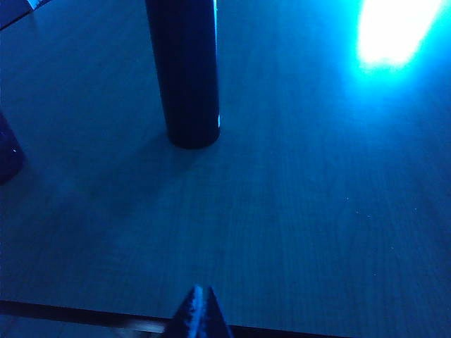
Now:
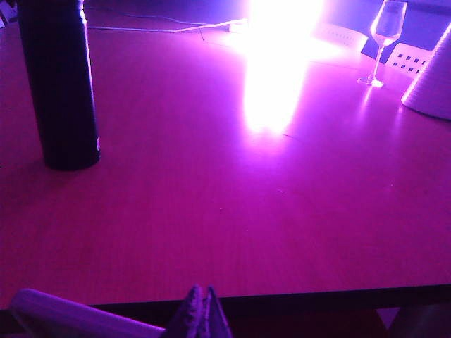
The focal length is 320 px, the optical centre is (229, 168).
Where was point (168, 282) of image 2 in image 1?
[307, 310]
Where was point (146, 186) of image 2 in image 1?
[270, 174]
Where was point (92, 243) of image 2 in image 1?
[223, 244]
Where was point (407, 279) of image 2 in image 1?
out of view
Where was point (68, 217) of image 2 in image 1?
[197, 209]
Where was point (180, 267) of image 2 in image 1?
[318, 291]
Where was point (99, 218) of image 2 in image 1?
[226, 213]
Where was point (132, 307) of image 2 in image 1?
[270, 334]
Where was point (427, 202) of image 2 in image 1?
out of view
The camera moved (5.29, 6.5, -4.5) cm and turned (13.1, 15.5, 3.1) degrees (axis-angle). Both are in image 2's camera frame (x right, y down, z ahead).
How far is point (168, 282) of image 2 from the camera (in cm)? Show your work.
Same point in image 1: (307, 310)
Lens distortion: small
With the camera's turn undone = (307, 310) rotated by (-13.1, -15.5, -3.1) degrees = (234, 400)
Parallax in y = 400 - 282 = 118 px
Pixels from centre = 400 - 168 = 232 px
Depth = (focal length · move down - pixels from centre · move ahead) / parallax = (320 · 6.5 - 232 · (-4.5)) / 118 = (2080 - (-1044)) / 118 = 3124 / 118 = 26.5 cm
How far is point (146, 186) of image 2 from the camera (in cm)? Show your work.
Same point in image 1: (270, 174)
Lens distortion: small
With the camera's turn undone = (270, 174) rotated by (-13.1, -15.5, -3.1) degrees = (185, 249)
Parallax in y = 249 - 186 = 63 px
Pixels from centre = 249 - 168 = 81 px
Depth = (focal length · move down - pixels from centre · move ahead) / parallax = (320 · 6.5 - 81 · (-4.5)) / 63 = (2080 - (-364.5)) / 63 = 2444.5 / 63 = 38.8 cm
